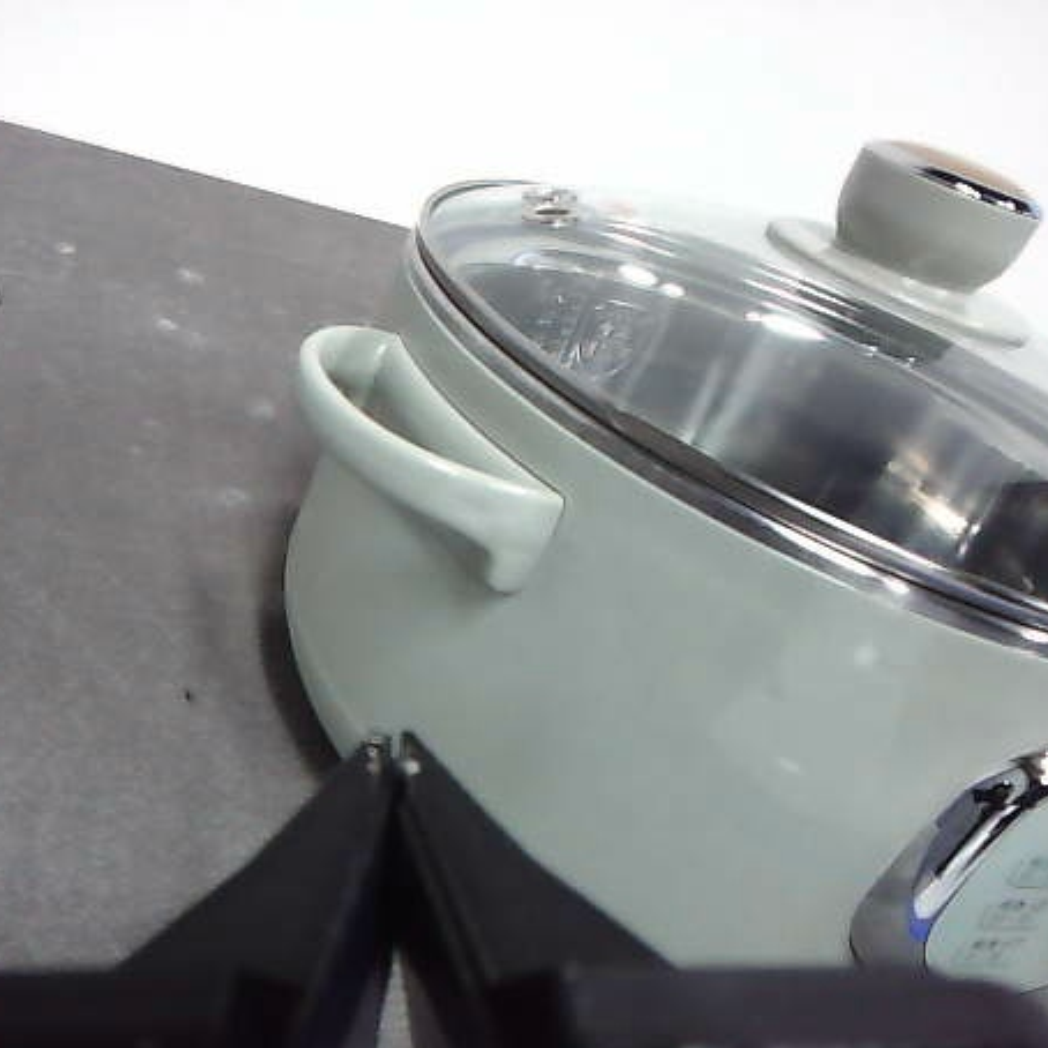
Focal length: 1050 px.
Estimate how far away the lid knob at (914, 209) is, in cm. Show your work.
True span ~ 4.4 cm
Endpoints: (845, 181), (1018, 251)
Span in the image = sqrt((1018 - 845)**2 + (251 - 181)**2) = 187 px
Distance = focal length * true span / span in the image = 1050 * 4.4 / 187 = 24.7 cm
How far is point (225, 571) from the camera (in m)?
0.363
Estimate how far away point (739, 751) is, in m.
0.208
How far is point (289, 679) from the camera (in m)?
0.327
